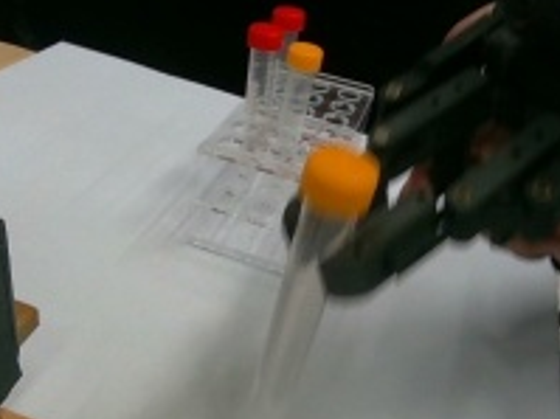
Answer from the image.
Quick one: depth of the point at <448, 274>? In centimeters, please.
~41.7 cm.

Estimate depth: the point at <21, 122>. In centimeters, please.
~48.2 cm.

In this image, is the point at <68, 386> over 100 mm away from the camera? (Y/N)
Y.

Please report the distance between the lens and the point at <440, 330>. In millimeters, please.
~370 mm.

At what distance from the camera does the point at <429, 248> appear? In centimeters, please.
~19.5 cm.

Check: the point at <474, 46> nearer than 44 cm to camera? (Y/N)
Y.

